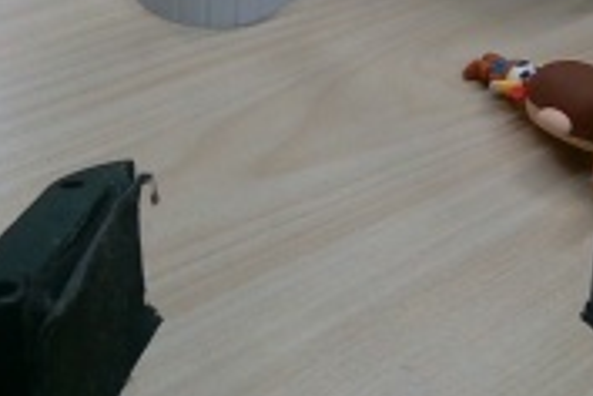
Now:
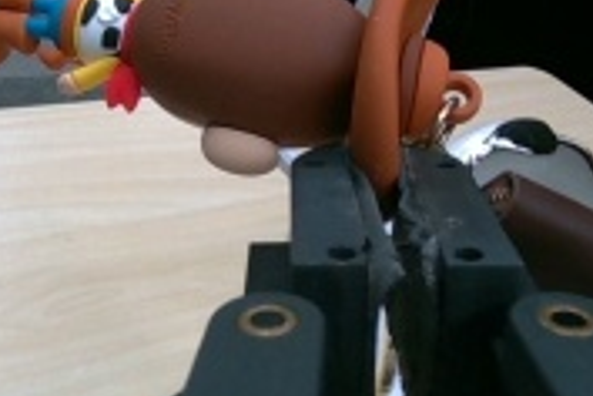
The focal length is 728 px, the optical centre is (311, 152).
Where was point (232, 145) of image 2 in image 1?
moved
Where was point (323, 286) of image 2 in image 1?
on the gripper
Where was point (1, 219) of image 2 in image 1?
out of view
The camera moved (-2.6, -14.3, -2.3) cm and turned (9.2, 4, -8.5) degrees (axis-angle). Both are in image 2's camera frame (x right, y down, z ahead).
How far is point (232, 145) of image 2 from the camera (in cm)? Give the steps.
Same point in image 1: it moved, so can't triangulate
Depth by eye: about 10.0 cm
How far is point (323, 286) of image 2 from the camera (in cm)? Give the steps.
Same point in image 1: it moves with the camera, so can't triangulate
Depth by eye: about 7.5 cm
